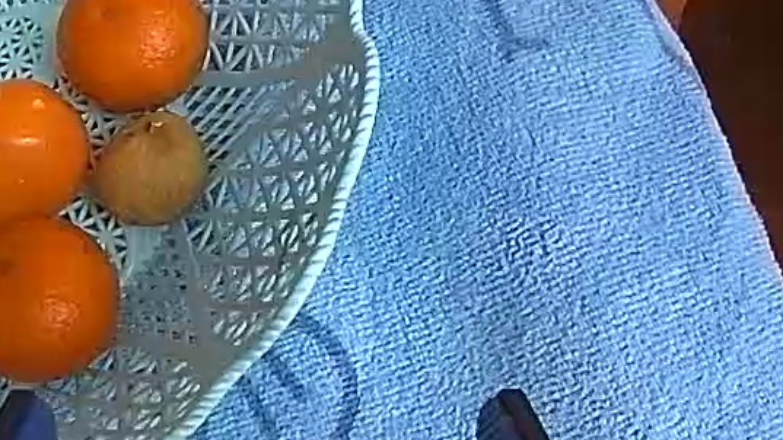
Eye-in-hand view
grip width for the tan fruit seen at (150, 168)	2.8 centimetres.
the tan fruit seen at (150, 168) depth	21.0 centimetres.
